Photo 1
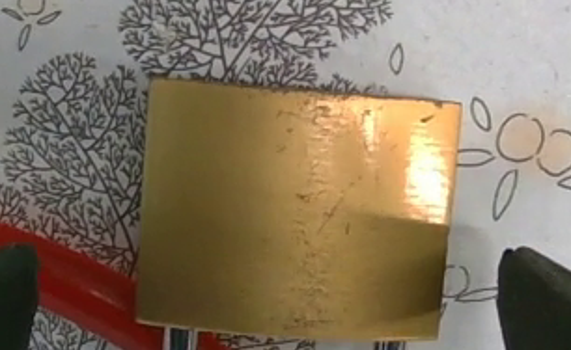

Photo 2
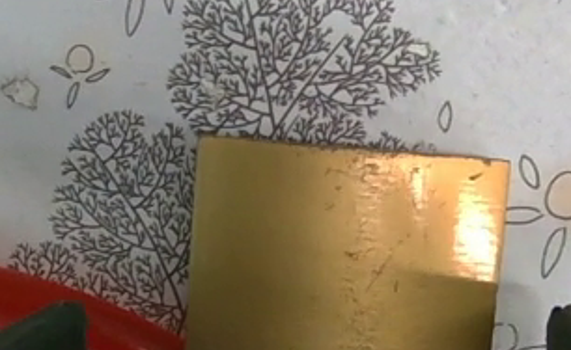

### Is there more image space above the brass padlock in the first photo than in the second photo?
No

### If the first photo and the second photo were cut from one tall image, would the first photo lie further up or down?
Down

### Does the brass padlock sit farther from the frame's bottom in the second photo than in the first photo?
No

